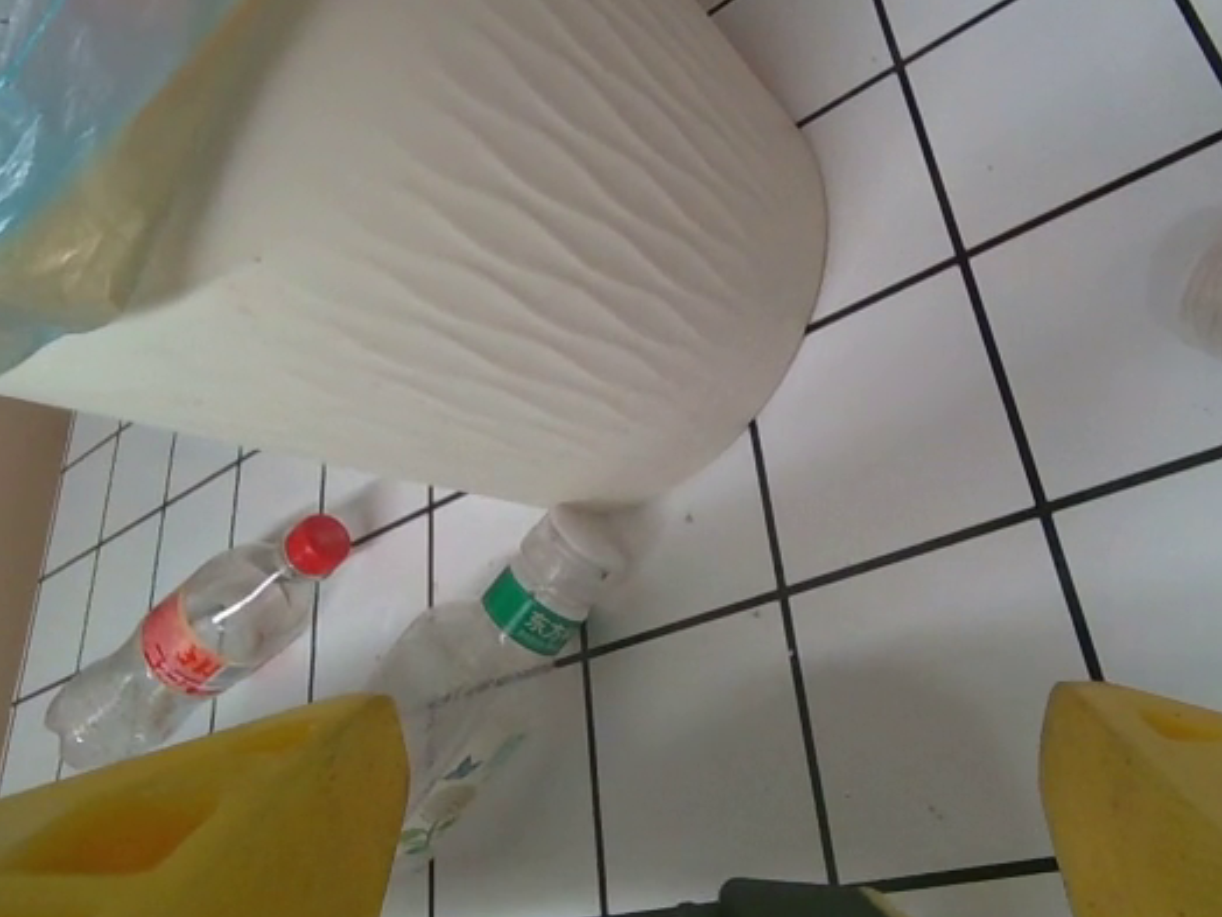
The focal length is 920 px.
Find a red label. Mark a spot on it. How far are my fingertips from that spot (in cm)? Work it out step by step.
Where the fingertips would meet: pixel (719, 737), depth ≈ 9.3 cm
Red label: pixel (178, 661), depth ≈ 48.6 cm
Forward = object depth − fingertip depth = 48.6 − 9.3 = 39.3 cm
Right of the fingertips ≈ -27.9 cm
Down from the fingertips ≈ 10.6 cm
Total distance = √(forward² + right² + down²) = √(39.3² + (-27.9)² + 10.6²) = 49.3 cm
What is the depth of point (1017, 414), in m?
0.311
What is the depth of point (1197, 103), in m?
0.306
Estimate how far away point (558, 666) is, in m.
0.398
